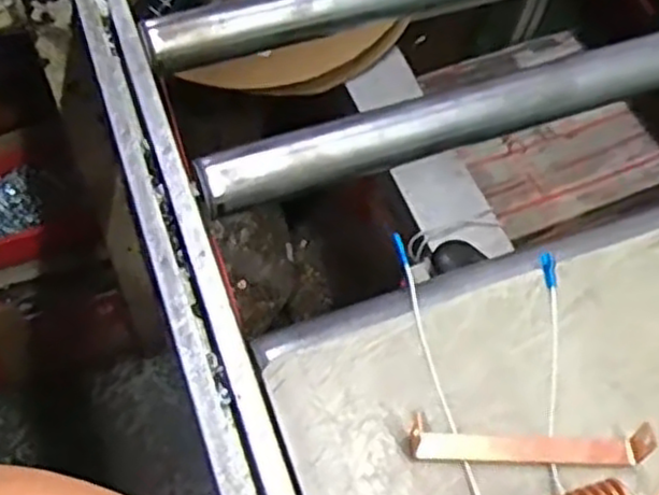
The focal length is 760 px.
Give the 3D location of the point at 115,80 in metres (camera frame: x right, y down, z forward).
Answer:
(-0.164, -0.128, 0.566)

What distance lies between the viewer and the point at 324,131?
0.59 meters

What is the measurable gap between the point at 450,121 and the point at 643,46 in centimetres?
19.6

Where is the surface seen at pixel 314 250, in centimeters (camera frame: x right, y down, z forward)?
(-2.5, 0.3, 122.0)

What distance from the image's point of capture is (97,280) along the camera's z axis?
98.8 centimetres

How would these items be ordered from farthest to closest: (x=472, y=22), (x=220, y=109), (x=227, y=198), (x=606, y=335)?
1. (x=472, y=22)
2. (x=220, y=109)
3. (x=227, y=198)
4. (x=606, y=335)

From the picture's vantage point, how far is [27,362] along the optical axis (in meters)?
1.07

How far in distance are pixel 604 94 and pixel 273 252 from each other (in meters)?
0.66

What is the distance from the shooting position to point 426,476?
1.470ft

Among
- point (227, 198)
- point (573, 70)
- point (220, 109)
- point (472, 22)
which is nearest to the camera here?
point (227, 198)

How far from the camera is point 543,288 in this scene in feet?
1.69

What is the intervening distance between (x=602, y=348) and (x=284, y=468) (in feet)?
0.71

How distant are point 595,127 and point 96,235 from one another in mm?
750

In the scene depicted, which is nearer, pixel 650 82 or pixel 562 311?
pixel 562 311

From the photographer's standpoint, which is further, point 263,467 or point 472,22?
point 472,22

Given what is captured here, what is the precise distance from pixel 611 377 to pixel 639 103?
0.80 metres

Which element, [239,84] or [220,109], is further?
[220,109]

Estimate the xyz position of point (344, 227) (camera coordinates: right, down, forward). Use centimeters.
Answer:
(2.3, -3.2, 120.1)

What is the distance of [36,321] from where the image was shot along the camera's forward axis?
3.266 feet

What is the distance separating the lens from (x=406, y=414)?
1.521ft

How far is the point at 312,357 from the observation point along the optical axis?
0.48m

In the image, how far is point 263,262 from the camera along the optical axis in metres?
1.18

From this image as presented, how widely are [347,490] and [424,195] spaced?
1.499 feet
